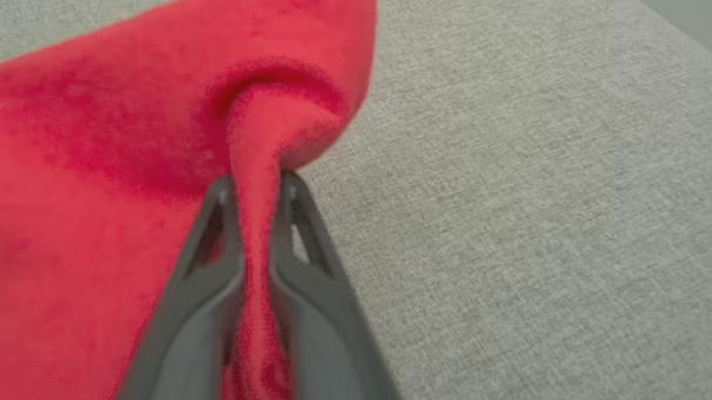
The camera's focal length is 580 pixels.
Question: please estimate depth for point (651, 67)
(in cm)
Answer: around 26.4 cm

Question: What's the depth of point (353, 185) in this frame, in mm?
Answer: around 207 mm

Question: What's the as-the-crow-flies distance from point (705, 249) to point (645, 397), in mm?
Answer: around 58 mm

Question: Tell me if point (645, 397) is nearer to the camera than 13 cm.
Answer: no

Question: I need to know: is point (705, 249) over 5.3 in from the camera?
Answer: yes

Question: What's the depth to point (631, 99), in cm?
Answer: around 24.9 cm

